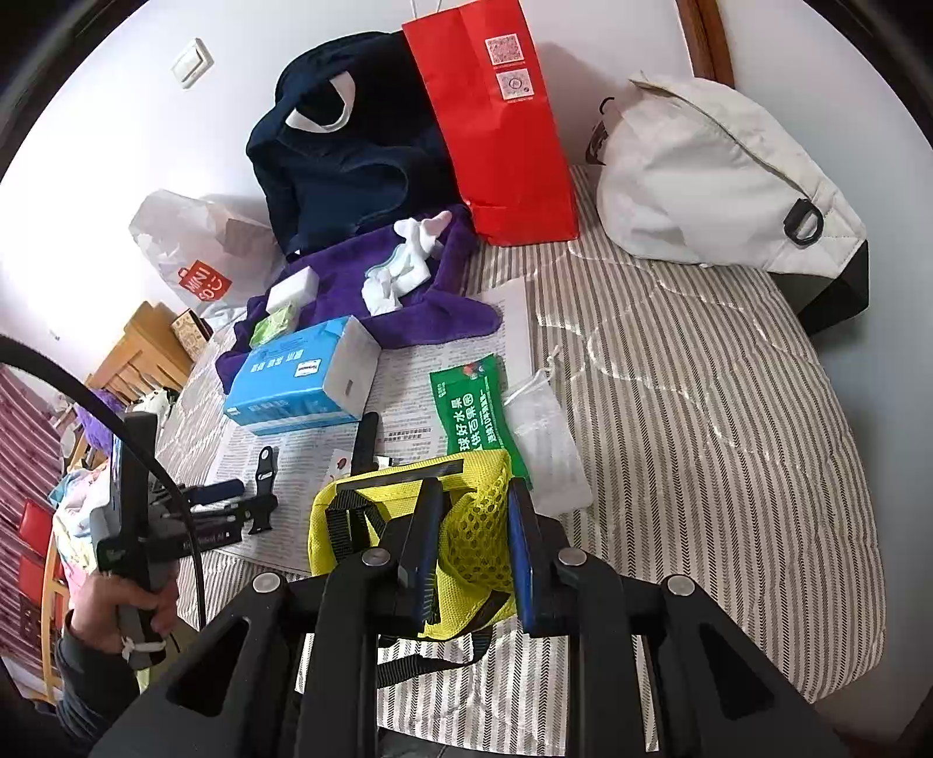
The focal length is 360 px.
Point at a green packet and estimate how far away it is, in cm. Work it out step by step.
Pixel: (467, 398)
Opposite edges: (446, 434), (504, 418)
Apparent size = sqrt((504 - 446)**2 + (434 - 418)**2) = 60 px
Physical size ~ 4.3 cm
Distance from the camera = focal length * physical size / apparent size = 360 * 4.3 / 60 = 25.8 cm
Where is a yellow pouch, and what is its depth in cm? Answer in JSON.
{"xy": [474, 572], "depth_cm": 10.6}
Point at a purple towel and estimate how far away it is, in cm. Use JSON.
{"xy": [435, 314], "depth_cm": 30.6}
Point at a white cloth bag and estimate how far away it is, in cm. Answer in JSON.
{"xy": [701, 180], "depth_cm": 19.1}
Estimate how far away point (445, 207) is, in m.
0.421
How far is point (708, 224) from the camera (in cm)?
20.6
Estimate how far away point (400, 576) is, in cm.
7.3
